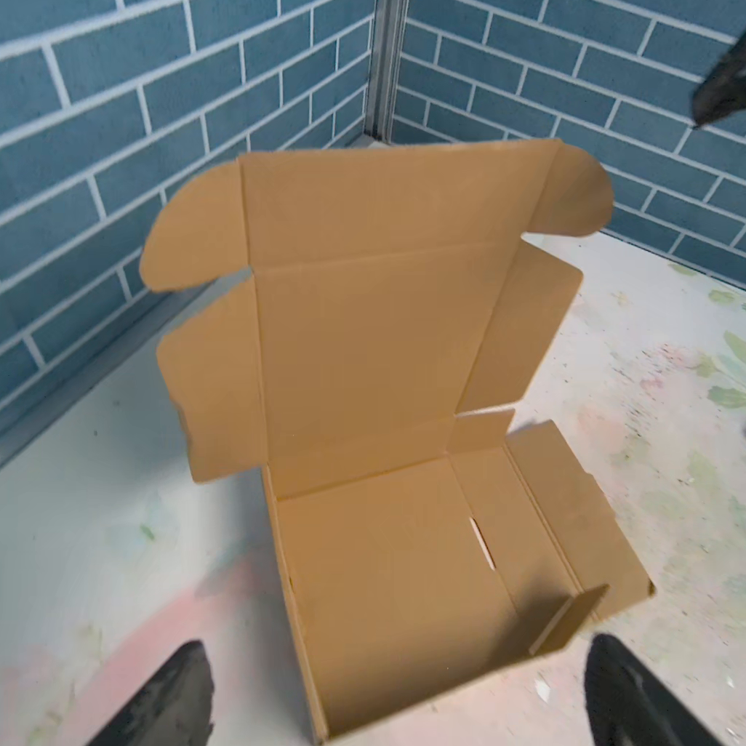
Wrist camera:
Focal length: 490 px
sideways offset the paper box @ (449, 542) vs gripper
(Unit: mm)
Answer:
right: 39 millimeters
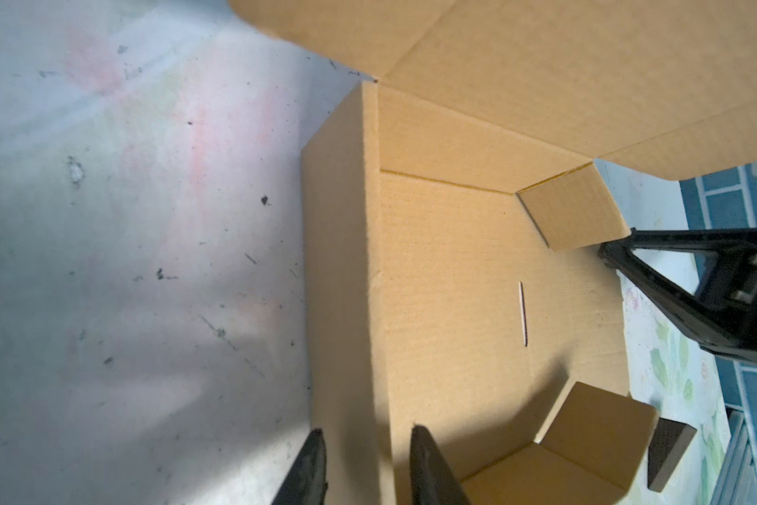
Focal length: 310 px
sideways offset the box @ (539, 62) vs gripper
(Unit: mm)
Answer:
right: 40 millimeters
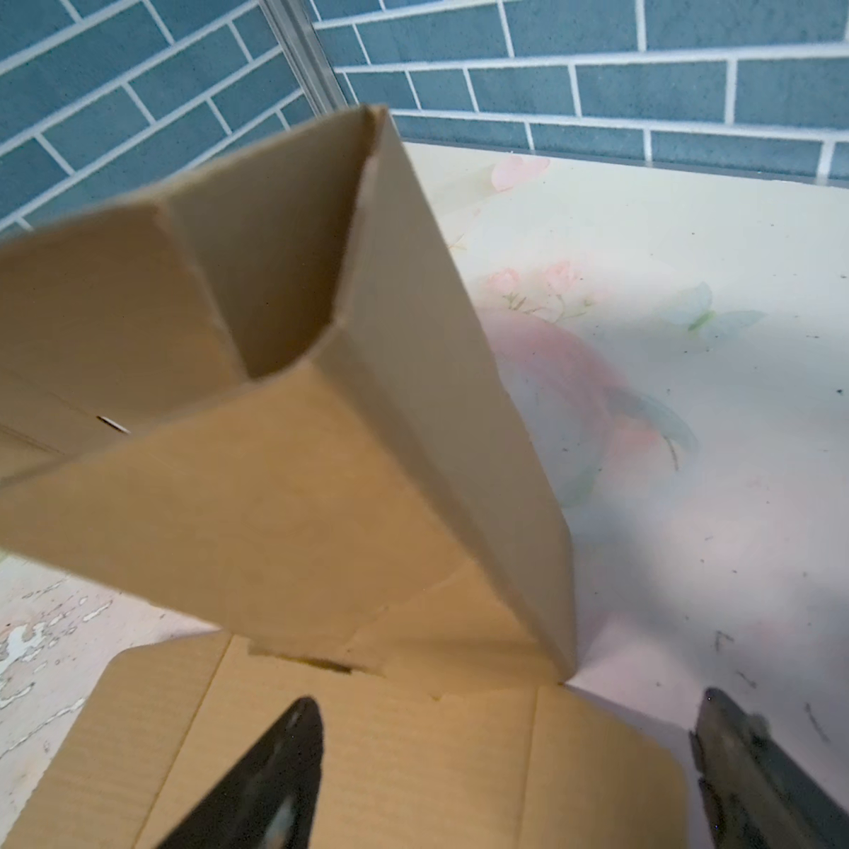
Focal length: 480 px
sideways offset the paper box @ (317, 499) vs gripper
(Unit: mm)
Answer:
left: 27 millimeters
